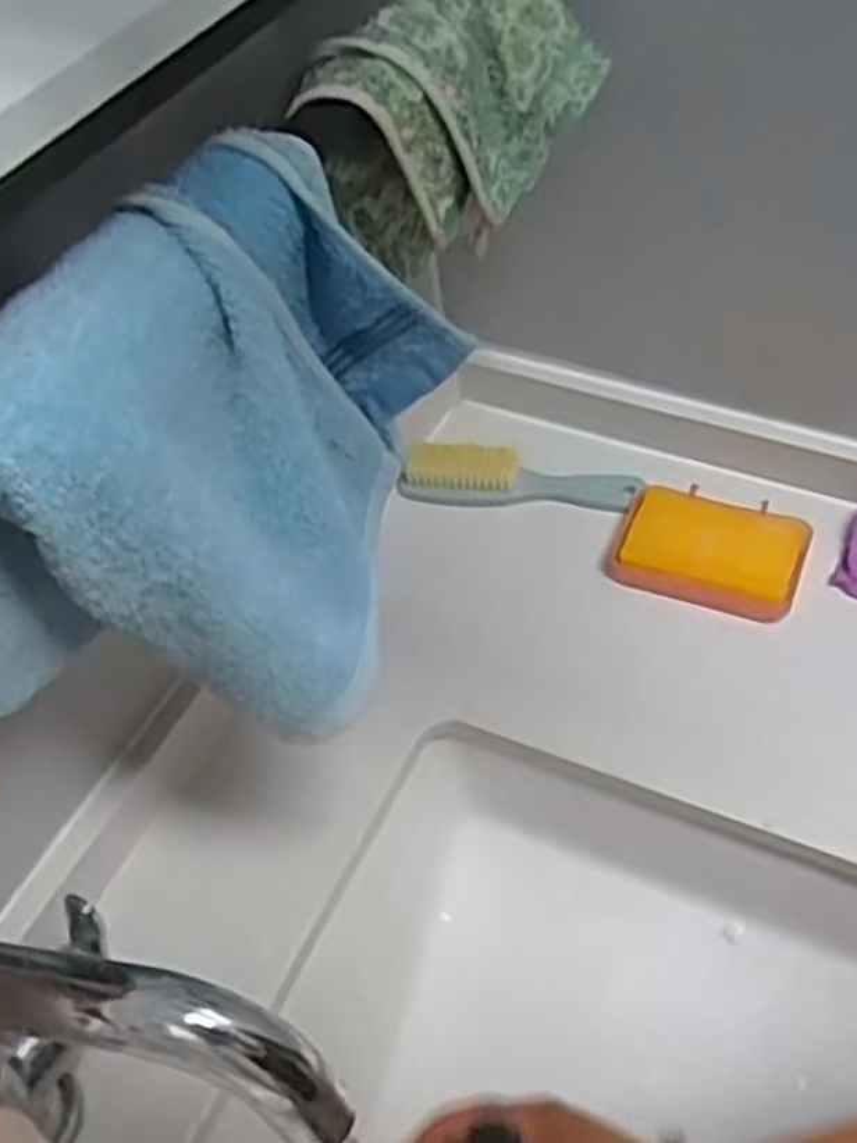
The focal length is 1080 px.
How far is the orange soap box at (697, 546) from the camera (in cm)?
68.6
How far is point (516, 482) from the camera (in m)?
0.72
